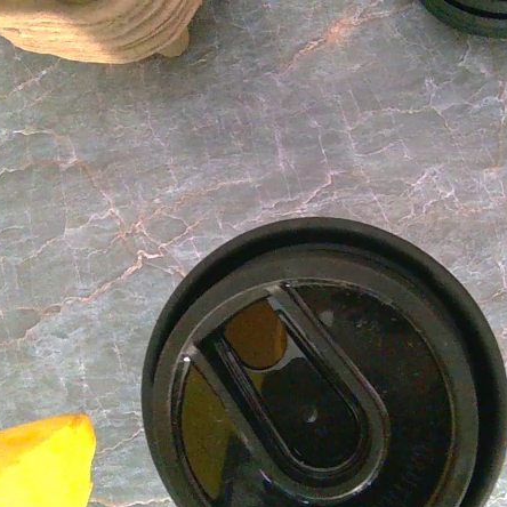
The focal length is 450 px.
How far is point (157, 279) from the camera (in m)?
0.231
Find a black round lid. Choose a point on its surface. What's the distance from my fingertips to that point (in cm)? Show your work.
Where the fingertips would meet: pixel (304, 438), depth ≈ 9.3 cm
Black round lid: pixel (327, 393), depth ≈ 9.6 cm
Forward = object depth − fingertip depth = 9.6 − 9.3 = 0.3 cm
Right of the fingertips ≈ 0.5 cm
Down from the fingertips ≈ -0.9 cm
Straight-line distance = √(forward² + right² + down²) = √(0.3² + 0.5² + (-0.9)²) = 1.1 cm
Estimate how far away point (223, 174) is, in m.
0.227
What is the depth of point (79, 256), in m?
0.238
